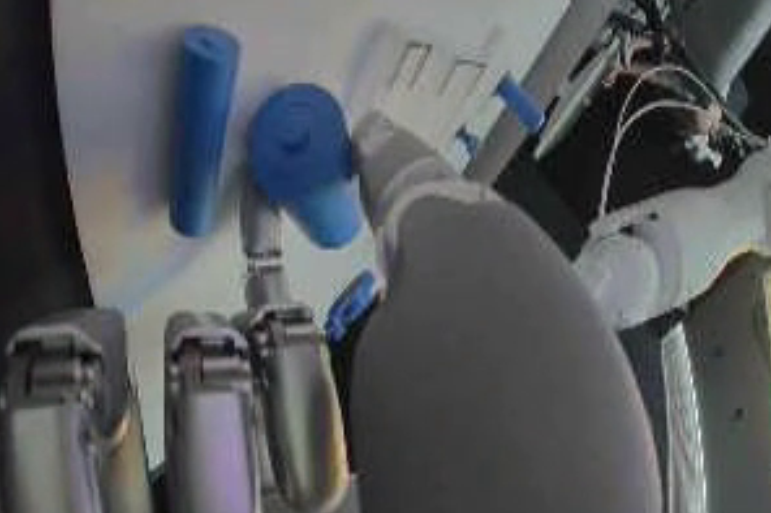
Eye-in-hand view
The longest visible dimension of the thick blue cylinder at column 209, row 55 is 48 mm.
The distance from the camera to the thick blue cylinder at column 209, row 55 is 66 mm.
